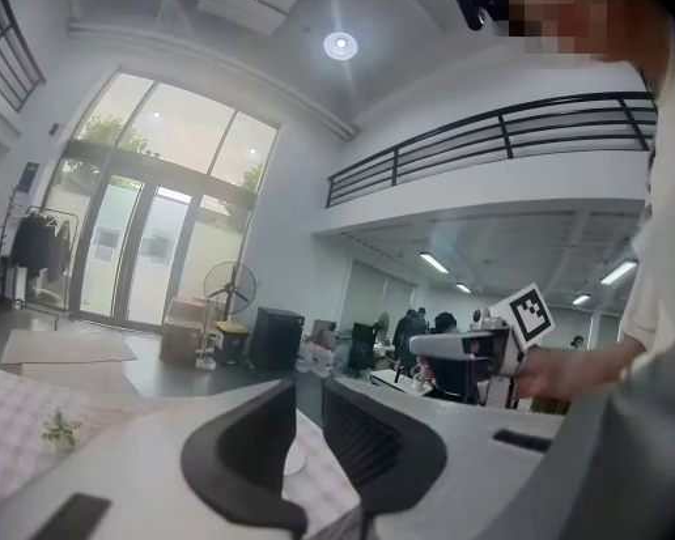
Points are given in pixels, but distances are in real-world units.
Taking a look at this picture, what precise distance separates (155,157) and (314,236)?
318.9 centimetres

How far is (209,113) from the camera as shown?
8.470 feet

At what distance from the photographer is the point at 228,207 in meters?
2.994

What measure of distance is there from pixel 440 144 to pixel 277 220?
2.828m

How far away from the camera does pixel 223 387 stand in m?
1.701

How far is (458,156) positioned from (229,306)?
12.530 ft

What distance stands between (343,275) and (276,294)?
168.7cm

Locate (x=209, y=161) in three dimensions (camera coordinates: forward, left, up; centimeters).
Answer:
(270.3, 212.1, 193.5)

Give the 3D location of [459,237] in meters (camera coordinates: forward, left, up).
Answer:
(2.935, -1.945, 0.524)

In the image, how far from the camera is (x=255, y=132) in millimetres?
3237

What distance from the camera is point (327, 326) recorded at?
408.2 centimetres

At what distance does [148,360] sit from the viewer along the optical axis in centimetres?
150.7

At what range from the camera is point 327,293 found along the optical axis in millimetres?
4131

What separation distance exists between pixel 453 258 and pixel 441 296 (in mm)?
3106

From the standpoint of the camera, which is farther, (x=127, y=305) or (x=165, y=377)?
(x=127, y=305)

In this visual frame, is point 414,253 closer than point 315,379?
No

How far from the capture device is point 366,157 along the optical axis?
342.3 centimetres

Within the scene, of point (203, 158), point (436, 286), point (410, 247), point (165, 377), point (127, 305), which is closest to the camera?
point (165, 377)

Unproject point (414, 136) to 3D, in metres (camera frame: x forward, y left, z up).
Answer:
(2.788, -1.277, 2.116)

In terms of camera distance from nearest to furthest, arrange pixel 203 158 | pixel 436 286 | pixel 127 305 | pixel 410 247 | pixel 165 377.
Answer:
pixel 165 377 → pixel 127 305 → pixel 203 158 → pixel 410 247 → pixel 436 286

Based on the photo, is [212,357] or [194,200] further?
[194,200]

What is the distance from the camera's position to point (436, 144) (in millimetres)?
2425

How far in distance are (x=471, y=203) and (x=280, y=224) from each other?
9.410 feet
